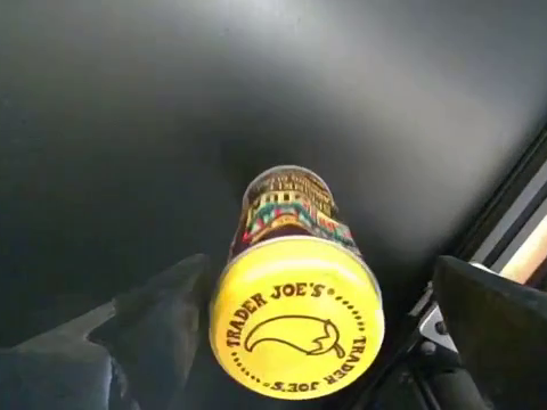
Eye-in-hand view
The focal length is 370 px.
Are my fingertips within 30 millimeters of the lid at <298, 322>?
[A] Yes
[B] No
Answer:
A
